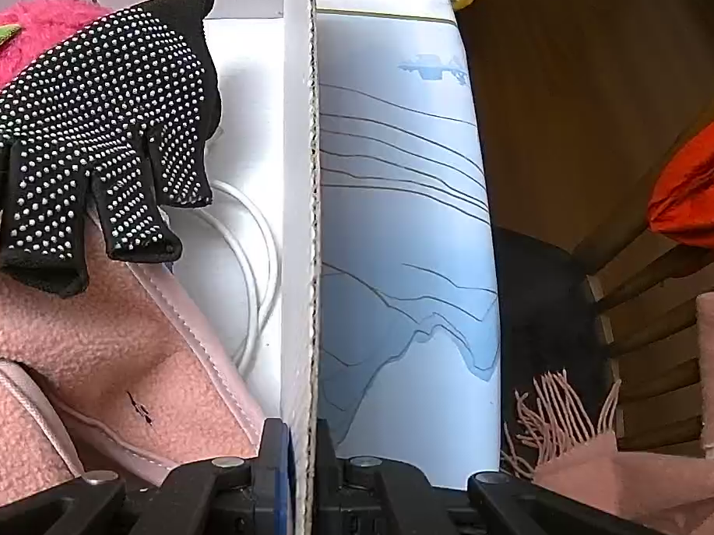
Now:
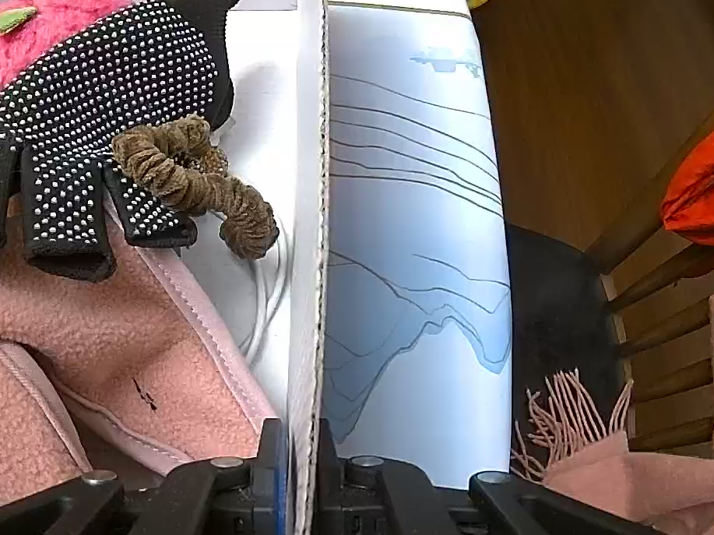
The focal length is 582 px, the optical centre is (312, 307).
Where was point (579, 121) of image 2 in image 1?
[567, 124]
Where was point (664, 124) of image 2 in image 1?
[652, 125]
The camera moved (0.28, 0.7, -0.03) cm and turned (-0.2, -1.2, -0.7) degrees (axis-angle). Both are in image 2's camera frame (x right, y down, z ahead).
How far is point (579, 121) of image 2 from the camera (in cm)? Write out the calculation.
In image 1: (567, 124)
Lens distortion: too large to triangulate
Depth ≈ 126.8 cm
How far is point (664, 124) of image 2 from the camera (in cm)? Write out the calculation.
In image 1: (652, 125)
Lens distortion: too large to triangulate
Depth ≈ 130.7 cm
